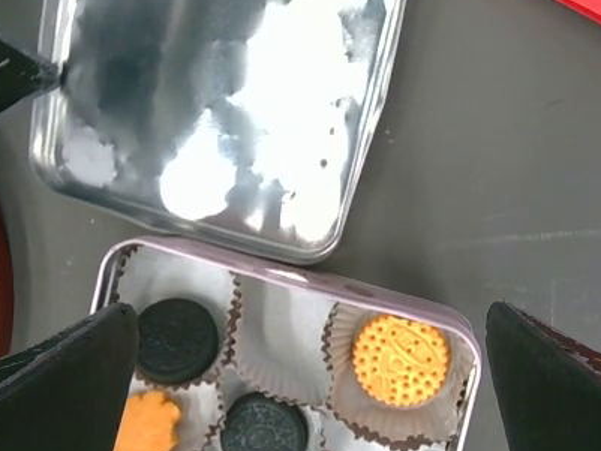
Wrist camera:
**Q: distance between point [558, 176] and point [457, 38]? (in inches)**
Around 3.4 inches

**need distance point [279, 206] to point [465, 78]
(in inches)**
Around 4.6 inches

**Kindly provide the distance between point [179, 318] and point [502, 352]. (in inches)**
Around 7.9 inches

**Which of point [179, 318] and point [502, 352] is at the greater distance from the camera?**
Point [179, 318]

